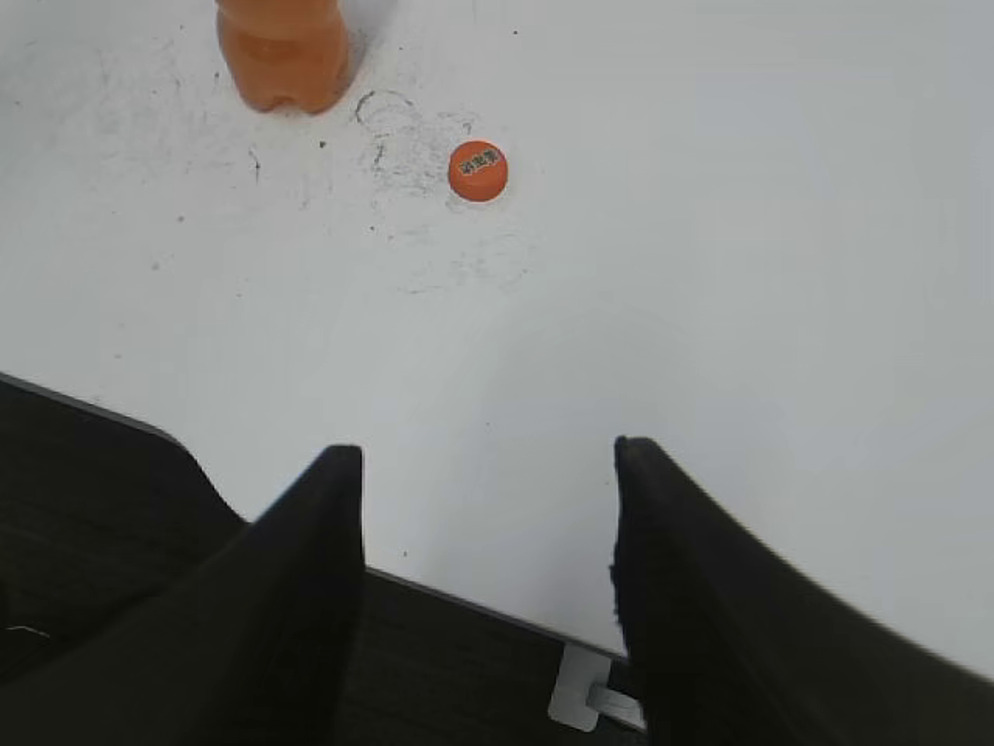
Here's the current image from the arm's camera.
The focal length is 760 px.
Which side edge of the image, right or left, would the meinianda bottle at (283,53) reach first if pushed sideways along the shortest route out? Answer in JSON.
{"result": "left"}
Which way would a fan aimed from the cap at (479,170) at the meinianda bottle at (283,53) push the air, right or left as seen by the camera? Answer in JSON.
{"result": "left"}
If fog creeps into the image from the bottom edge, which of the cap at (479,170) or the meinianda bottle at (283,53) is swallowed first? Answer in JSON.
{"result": "the cap"}
